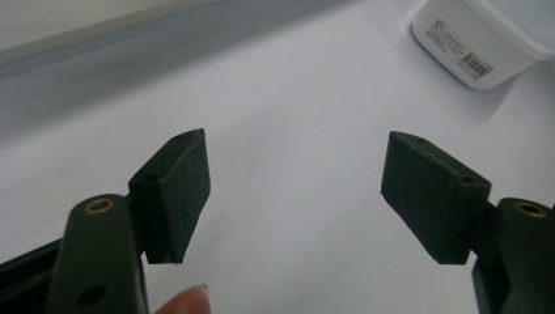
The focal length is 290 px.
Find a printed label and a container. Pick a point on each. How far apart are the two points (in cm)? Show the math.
Printed label: at (449, 42), depth ≈ 26.9 cm
Container: at (488, 37), depth ≈ 24.6 cm
Difference across the image ≈ 2.1 cm
Depth difference = 26.9 - 24.6 = 2.3 cm
Distance = sqrt(difference across the image^2 + depth difference^2) = sqrt(2.1^2 + 2.3^2) = 3.1 cm
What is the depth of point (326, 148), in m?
0.211
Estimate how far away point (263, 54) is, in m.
0.227
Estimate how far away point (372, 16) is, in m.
0.292
